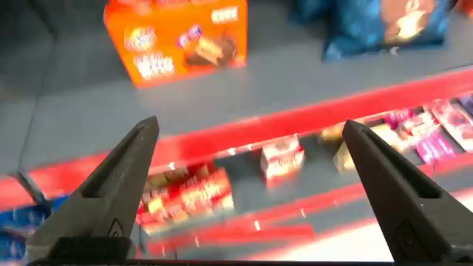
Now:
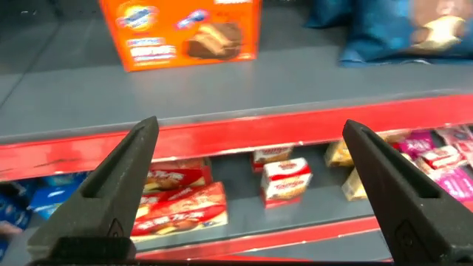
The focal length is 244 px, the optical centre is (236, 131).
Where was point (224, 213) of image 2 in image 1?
[230, 196]
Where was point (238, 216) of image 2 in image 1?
[242, 197]
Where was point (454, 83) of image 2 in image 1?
[422, 69]
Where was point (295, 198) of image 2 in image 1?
[292, 174]
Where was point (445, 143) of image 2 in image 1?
[421, 110]
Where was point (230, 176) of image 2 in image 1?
[232, 162]
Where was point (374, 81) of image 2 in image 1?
[355, 74]
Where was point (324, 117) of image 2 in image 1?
[314, 111]
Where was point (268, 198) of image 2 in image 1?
[268, 177]
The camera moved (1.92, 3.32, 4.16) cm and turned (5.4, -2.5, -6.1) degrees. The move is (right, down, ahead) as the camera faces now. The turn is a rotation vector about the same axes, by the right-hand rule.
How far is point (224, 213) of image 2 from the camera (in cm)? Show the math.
In image 1: (230, 196)
Lens distortion: small
Corrected for the turn = (230, 196) rotated by (-5.4, 2.5, 6.1) degrees = (232, 221)
Disparity in x = 232 - 224 = 8 px, too small to triangulate
Estimated depth ≈ 55.1 cm
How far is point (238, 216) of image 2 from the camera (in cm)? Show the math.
In image 1: (242, 197)
Lens distortion: small
Corrected for the turn = (242, 197) rotated by (-5.4, 2.5, 6.1) degrees = (244, 223)
Disparity in y = 223 - 216 = 7 px, too small to triangulate
Estimated depth ≈ 59.8 cm
